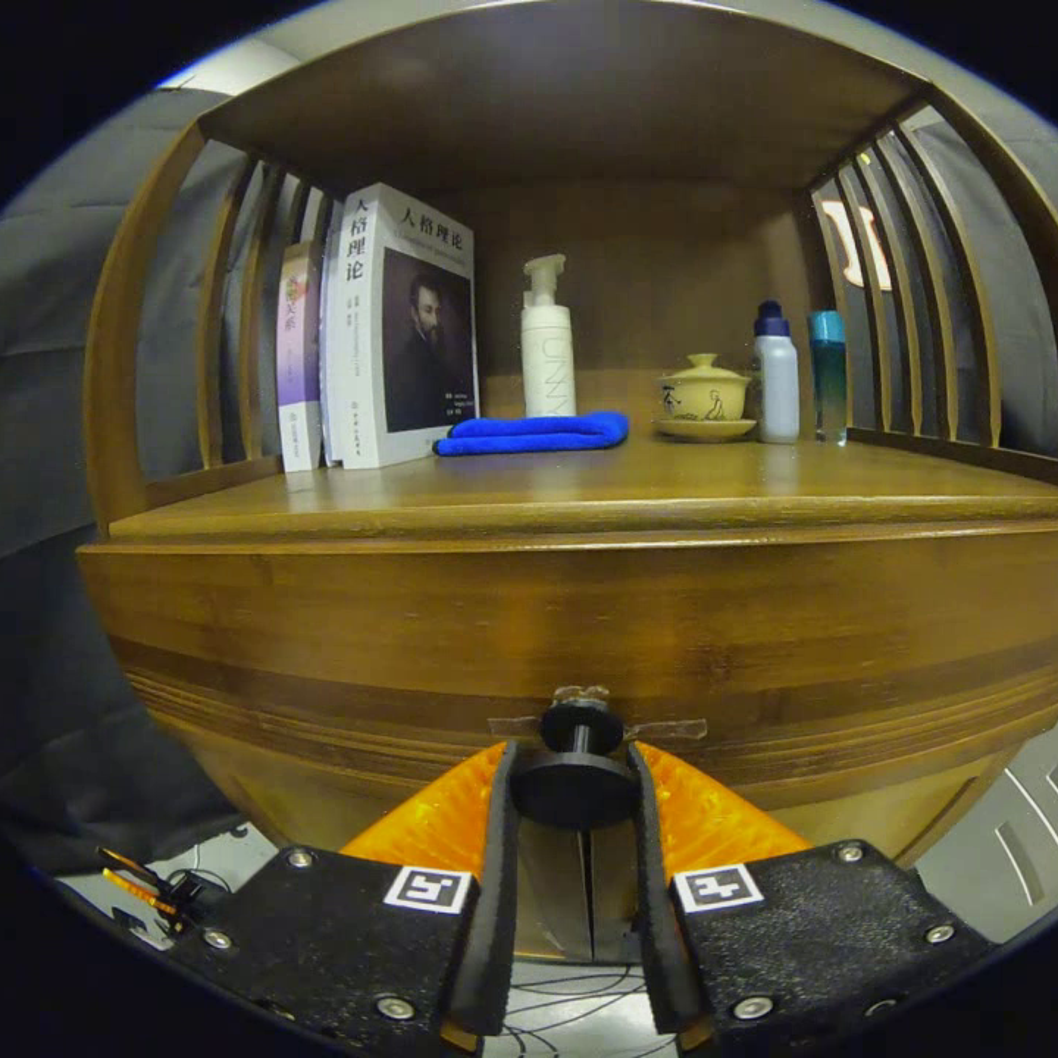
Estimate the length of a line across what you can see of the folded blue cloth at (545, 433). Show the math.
Real span ≈ 14.2 cm
Endpoints: (439, 439), (628, 429)
Apparent span = √((628 − 439)² + (439 − 429)²) = 189 px
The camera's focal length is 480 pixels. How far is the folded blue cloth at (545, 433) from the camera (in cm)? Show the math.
Distance from the camera = focal length × real span / apparent span = 480 × 14.2 / 189 = 36.1 cm
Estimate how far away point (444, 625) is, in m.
0.151
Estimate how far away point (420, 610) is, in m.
0.150
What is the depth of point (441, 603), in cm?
14.9
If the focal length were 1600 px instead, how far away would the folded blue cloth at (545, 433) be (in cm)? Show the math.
Distance from the camera = focal length × real span / apparent span = 1600 × 14.2 / 189 = 120.2 cm
